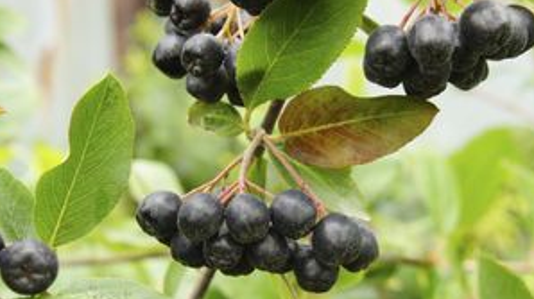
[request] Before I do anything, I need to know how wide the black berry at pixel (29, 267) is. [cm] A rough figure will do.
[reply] 1 centimeter
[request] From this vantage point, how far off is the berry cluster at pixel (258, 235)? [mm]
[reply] 268 millimeters
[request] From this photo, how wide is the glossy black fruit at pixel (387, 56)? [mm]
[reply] 10 millimeters
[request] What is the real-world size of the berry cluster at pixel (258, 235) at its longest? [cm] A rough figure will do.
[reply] 4 centimeters
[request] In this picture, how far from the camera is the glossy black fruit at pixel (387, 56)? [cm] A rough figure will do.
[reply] 26 centimeters
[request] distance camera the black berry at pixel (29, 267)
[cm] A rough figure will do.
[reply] 26 centimeters
